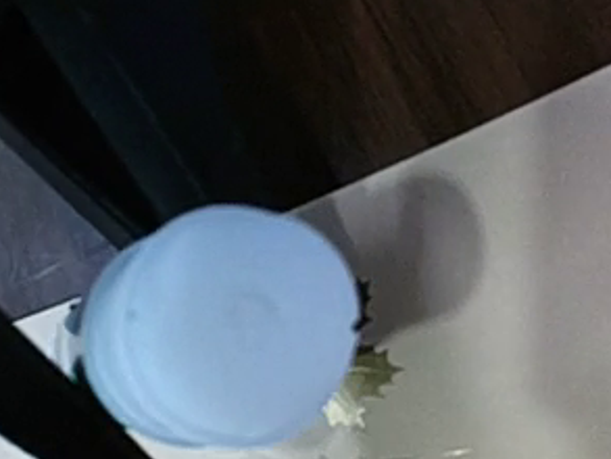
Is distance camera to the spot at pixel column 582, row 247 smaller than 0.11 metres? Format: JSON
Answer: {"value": true}
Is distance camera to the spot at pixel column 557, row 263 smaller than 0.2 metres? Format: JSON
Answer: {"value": true}
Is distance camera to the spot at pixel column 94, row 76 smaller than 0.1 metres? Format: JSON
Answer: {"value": true}
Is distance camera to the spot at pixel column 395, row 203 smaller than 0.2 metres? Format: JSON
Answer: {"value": true}
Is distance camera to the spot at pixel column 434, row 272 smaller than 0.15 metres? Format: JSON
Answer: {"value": true}
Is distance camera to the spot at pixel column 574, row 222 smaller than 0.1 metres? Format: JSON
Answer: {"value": true}
